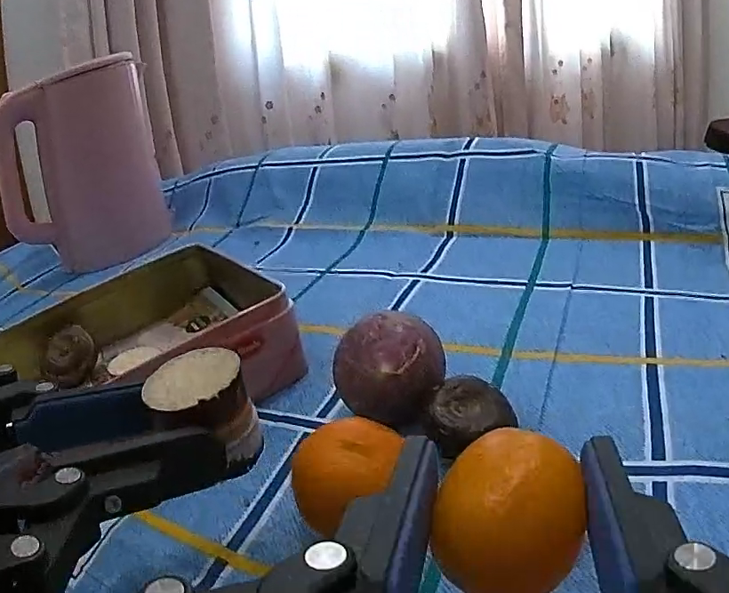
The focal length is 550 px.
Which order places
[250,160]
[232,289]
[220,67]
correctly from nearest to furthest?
[232,289]
[250,160]
[220,67]

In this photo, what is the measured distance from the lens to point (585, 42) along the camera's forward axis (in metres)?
1.62

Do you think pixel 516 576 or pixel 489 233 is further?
pixel 489 233

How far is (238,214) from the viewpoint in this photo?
0.56 metres

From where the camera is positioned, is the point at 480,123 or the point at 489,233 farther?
the point at 480,123

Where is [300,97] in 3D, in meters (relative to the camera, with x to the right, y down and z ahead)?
(-0.168, -0.465, 1.233)

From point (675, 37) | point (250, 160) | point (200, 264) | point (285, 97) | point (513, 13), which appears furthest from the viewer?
point (675, 37)

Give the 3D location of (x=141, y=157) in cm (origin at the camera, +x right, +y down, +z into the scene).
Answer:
(-24.8, -14.6, 54.6)

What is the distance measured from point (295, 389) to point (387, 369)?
0.08 metres

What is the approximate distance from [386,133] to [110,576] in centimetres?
130.4

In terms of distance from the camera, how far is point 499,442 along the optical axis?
109 mm

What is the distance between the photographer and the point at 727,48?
1.85 metres

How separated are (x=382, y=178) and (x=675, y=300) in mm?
287

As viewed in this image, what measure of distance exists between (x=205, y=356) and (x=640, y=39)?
2.14 metres

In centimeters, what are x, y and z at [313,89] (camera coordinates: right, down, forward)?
(-14.1, -49.1, 124.9)

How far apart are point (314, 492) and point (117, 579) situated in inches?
3.74

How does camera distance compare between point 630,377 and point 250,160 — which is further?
point 250,160

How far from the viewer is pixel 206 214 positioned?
23.26 inches

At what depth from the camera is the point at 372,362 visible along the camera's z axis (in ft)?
0.73

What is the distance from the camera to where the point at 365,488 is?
170 mm

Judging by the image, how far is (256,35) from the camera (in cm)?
111.4

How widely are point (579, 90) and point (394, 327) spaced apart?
1739 mm

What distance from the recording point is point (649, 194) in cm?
36.3
